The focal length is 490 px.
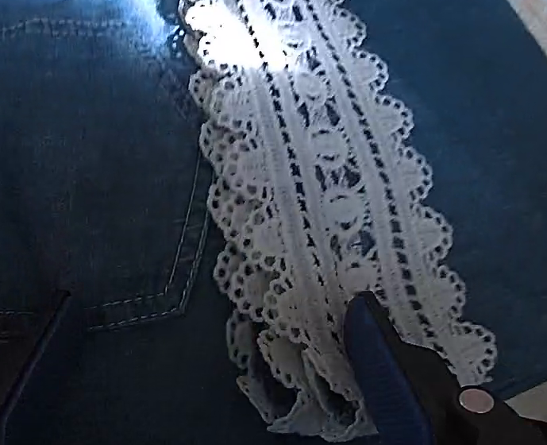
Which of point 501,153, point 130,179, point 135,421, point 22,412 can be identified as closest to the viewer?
point 22,412

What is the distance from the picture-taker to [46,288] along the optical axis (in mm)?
108

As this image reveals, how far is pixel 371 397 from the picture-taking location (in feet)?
0.327

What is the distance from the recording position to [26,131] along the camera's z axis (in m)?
0.121

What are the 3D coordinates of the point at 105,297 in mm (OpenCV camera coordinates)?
(-41, 19, 116)

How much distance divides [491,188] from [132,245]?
12.2 centimetres

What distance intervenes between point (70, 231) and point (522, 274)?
147 millimetres

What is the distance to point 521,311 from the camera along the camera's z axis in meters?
0.153

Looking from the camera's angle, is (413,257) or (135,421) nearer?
(135,421)

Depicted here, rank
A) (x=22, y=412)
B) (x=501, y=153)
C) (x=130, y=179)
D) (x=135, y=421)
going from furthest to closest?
(x=501, y=153)
(x=130, y=179)
(x=135, y=421)
(x=22, y=412)

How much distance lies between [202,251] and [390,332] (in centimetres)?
5.5

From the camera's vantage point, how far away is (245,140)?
0.134m

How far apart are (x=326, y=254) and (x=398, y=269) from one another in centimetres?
2.4

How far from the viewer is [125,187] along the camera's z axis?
0.129m

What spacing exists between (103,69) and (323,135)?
0.231 feet

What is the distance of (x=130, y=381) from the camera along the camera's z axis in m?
0.111

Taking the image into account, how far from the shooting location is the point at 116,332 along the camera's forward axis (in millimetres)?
114

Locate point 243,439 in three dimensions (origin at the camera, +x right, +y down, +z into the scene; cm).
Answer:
(-0.6, 5.5, 11.6)

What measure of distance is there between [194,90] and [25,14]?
0.065 metres

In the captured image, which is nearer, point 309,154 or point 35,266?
point 35,266

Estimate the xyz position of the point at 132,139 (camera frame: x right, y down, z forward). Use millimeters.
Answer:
(-40, -24, 134)

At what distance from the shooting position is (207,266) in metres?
0.129

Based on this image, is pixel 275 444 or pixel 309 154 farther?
pixel 309 154
